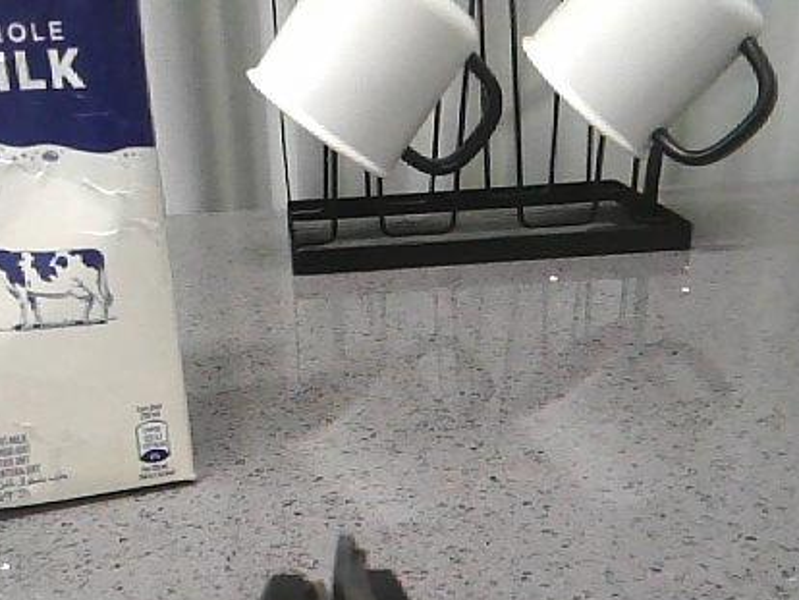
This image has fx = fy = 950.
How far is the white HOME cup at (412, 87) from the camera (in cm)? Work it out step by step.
Real size ≈ 12.5 cm
Edges: (257, 87), (498, 87)
Apparent size = 498 - 257 = 241 px
Depth = focal length · real size / apparent size = 950 · 12.5 / 241 = 49.3 cm
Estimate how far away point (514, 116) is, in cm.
64.3
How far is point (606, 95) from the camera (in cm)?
47.6
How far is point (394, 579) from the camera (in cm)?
10.1
